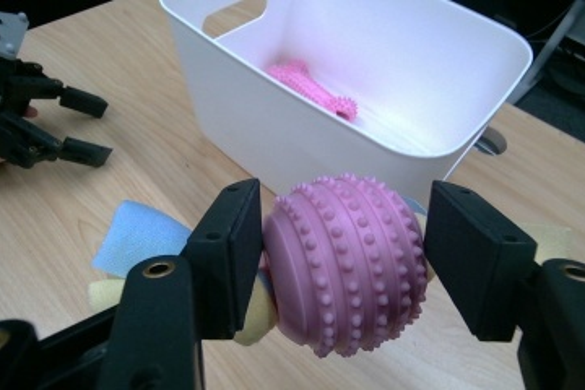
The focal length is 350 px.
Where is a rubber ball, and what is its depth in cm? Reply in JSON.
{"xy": [343, 265], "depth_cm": 9.0}
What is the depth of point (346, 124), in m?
0.20
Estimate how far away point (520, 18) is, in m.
1.75
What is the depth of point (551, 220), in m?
0.36
